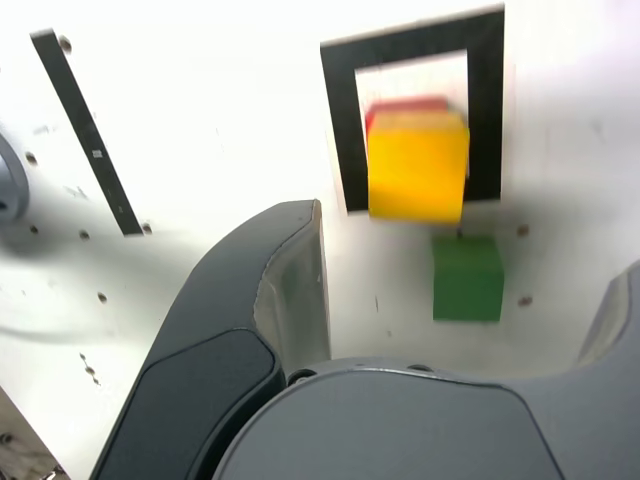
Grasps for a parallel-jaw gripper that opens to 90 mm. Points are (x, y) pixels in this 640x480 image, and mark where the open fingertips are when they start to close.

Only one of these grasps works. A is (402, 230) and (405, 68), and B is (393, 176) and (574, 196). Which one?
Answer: A

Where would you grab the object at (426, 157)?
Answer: [[350, 156], [483, 158]]

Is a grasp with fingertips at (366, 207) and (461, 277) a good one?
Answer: No

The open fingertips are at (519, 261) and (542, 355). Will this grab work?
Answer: No

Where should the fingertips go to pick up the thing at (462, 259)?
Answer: [[414, 269], [513, 271]]

